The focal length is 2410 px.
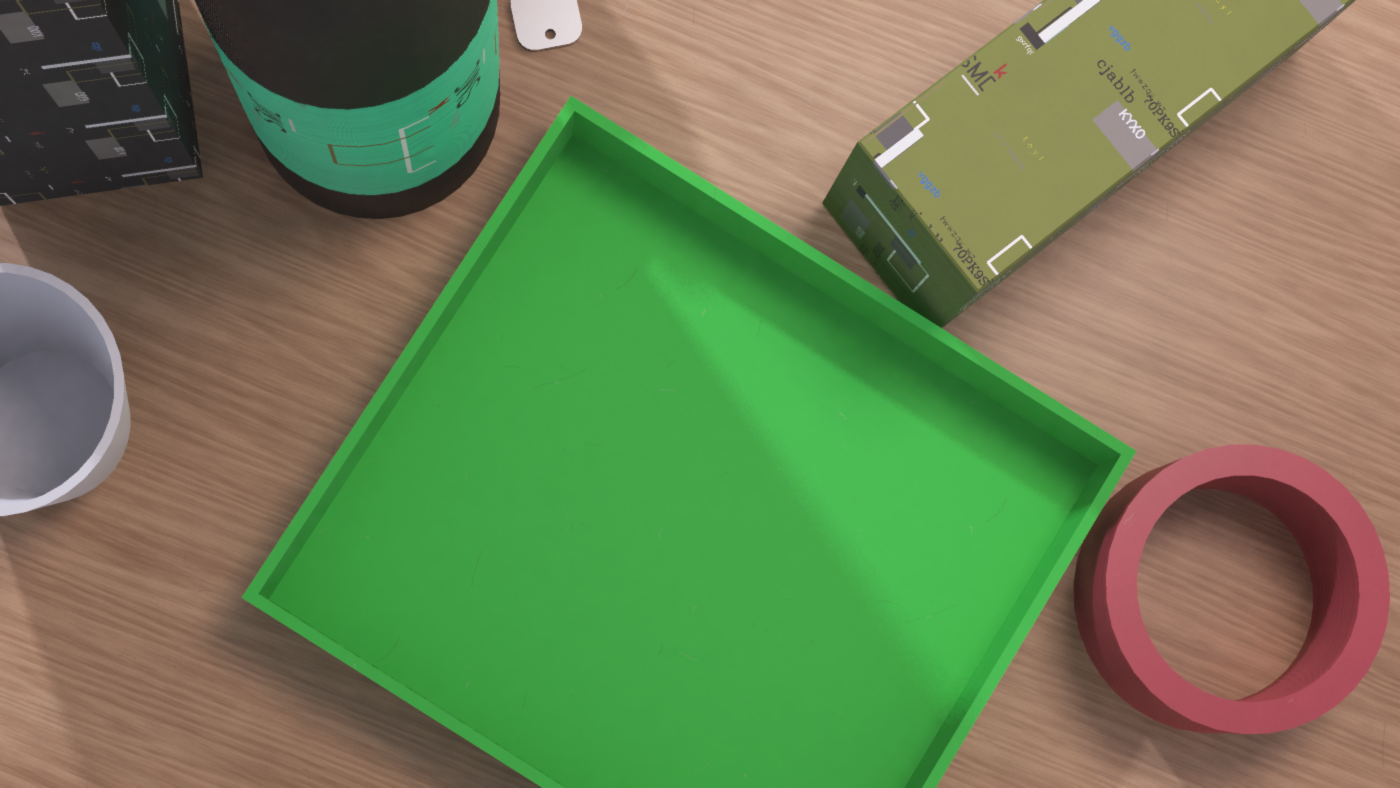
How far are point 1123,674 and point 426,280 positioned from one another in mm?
277

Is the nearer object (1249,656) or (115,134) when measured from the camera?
(115,134)

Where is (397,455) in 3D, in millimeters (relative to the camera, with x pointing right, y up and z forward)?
(-105, -21, 837)

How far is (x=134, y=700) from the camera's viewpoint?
32.37 inches

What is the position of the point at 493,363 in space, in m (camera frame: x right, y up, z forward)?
(-0.072, 0.011, 0.843)

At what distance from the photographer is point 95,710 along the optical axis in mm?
821

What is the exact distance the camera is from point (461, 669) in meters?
0.83

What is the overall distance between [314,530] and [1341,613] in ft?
1.16

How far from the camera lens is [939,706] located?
0.84 metres

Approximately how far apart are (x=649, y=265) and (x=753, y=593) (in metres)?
0.12

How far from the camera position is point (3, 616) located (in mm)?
823

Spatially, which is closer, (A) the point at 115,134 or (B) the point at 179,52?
(A) the point at 115,134

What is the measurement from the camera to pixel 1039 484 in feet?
2.79

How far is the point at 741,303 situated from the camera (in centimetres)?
85.3

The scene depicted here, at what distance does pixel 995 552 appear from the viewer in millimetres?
847

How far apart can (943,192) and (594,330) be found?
14.5 cm
